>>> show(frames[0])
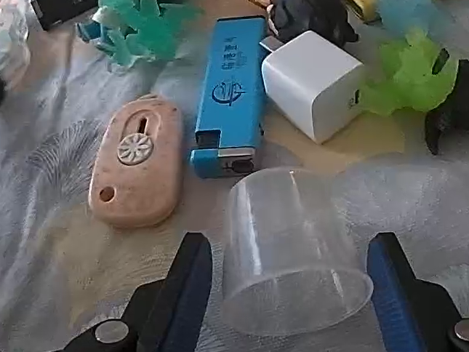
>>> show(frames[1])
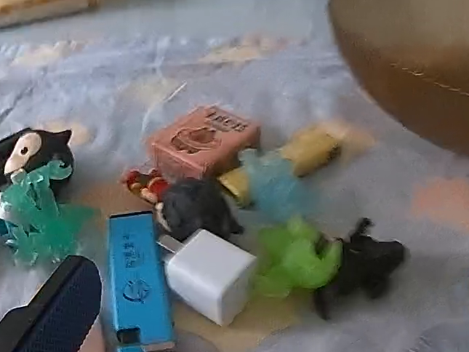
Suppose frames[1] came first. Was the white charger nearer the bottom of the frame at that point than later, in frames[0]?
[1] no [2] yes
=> 2
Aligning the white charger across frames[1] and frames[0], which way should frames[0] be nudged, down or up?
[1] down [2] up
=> 1
